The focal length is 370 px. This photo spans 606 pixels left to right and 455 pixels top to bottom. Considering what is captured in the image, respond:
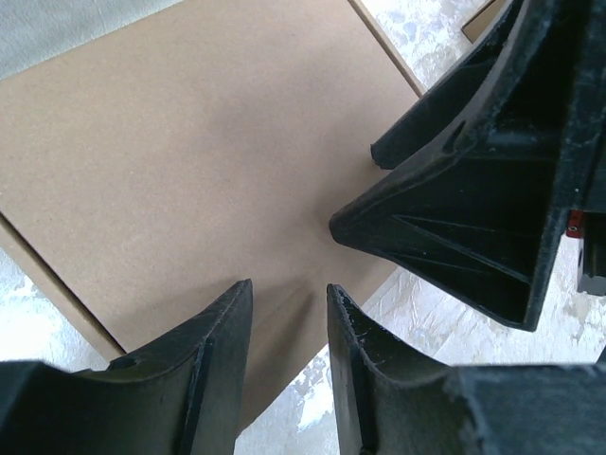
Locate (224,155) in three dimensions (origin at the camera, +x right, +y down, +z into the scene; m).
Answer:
(-0.036, -0.032, 0.160)

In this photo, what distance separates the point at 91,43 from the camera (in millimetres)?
147

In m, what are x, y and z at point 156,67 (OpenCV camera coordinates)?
(-0.065, -0.069, 0.155)

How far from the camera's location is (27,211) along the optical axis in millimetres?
129

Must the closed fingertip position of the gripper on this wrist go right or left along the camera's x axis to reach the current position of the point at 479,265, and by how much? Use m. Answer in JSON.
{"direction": "right", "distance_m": 0.065}

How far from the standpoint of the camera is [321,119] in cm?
18.1

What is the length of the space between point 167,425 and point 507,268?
96 millimetres

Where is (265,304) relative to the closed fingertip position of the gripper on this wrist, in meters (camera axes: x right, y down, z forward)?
(-0.010, 0.007, 0.008)

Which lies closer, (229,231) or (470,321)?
(229,231)

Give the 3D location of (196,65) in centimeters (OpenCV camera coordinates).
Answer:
(-5.0, -7.3, 16.2)

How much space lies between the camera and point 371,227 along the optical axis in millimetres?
137

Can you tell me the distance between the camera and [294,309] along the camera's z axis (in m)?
0.161

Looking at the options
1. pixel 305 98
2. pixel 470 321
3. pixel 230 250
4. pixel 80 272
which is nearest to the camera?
pixel 80 272

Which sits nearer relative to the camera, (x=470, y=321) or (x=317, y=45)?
(x=317, y=45)

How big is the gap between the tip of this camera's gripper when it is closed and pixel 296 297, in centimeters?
1.5

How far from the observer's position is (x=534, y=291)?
0.331 ft

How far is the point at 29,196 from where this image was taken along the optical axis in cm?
13.0

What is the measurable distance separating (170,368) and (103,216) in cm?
9.2

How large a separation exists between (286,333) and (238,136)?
0.088 m

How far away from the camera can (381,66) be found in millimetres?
201

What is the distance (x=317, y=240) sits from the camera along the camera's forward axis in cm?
17.0

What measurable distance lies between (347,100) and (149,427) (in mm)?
172

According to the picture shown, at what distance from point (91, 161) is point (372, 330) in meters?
0.120

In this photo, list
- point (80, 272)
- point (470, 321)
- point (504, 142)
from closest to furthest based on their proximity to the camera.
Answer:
point (504, 142) < point (80, 272) < point (470, 321)

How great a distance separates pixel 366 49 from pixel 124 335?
0.181m

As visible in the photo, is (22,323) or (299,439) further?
(299,439)

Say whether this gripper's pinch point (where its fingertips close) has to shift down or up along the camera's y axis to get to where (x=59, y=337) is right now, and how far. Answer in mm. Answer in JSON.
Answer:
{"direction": "down", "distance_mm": 20}
